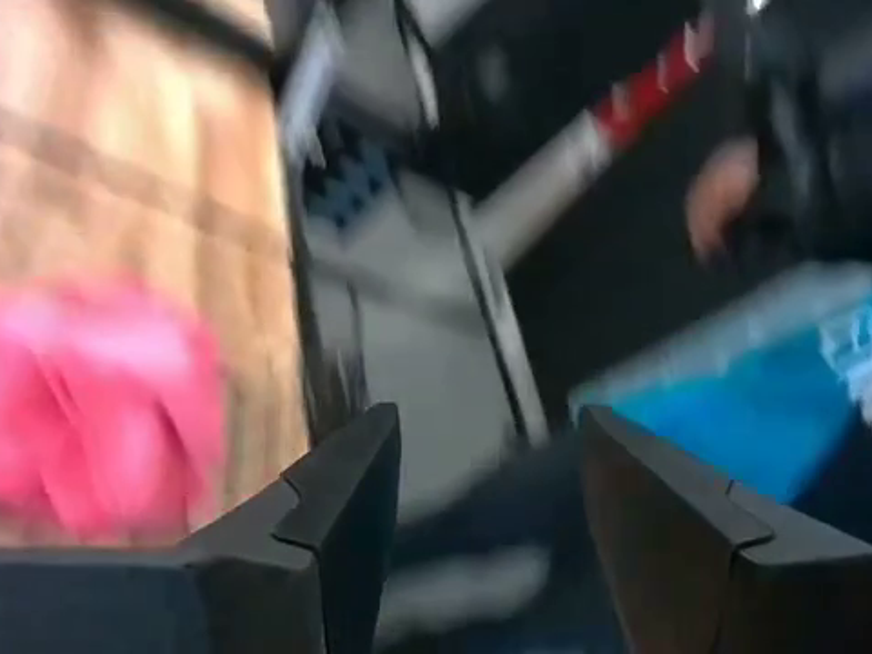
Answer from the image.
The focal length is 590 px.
Aligning the TCP with the cloth at column 40, row 411 requires a shift to the left.
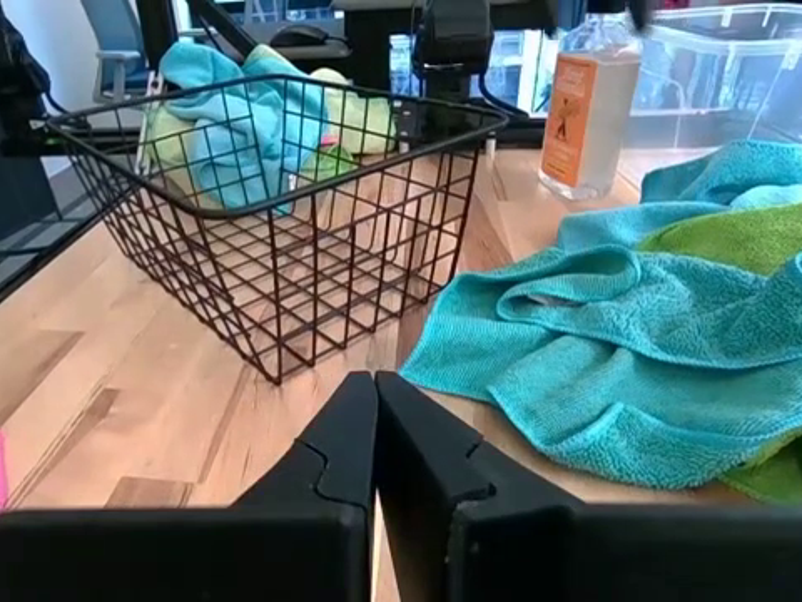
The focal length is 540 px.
Aligning the TCP with the light blue towel at column 757, row 174 requires a shift to the right.
